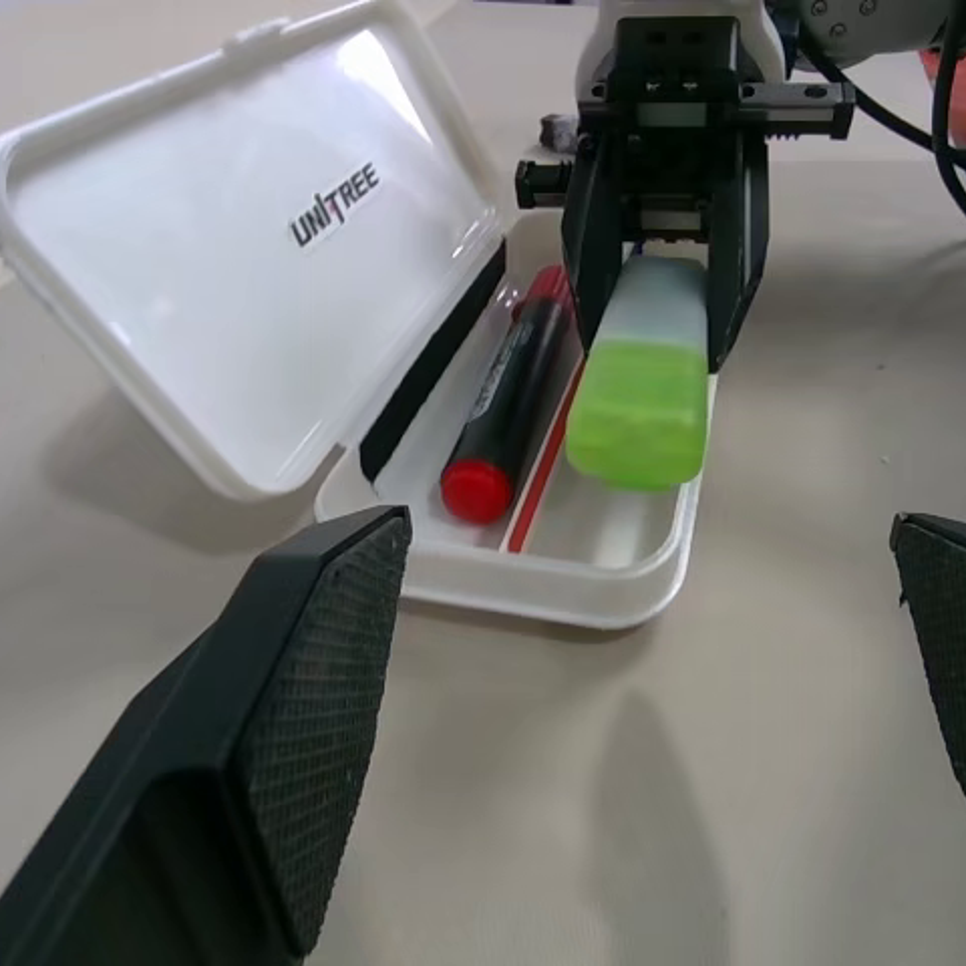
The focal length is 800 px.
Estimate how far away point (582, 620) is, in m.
0.175
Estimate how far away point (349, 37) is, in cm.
23.2
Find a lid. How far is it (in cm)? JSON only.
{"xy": [254, 226], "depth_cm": 18.7}
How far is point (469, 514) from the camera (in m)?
0.207
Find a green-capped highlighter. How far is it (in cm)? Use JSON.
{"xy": [638, 413], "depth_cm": 16.0}
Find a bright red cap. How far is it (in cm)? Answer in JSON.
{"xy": [473, 488], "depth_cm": 20.3}
